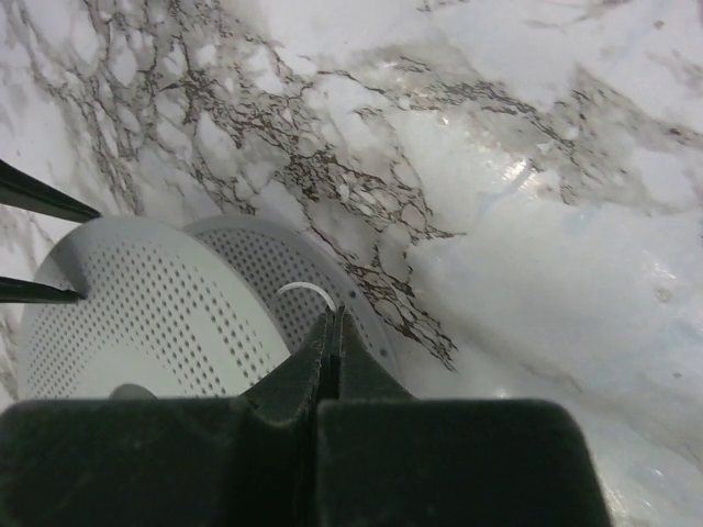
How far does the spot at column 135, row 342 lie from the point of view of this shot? Approx. 177 mm.
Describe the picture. A black gripper reaches toward a grey spool-like object with perforated round discs, lying on a white and grey marble-patterned surface.
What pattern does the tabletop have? Marble-like veining
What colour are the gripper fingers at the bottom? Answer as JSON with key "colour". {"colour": "black"}
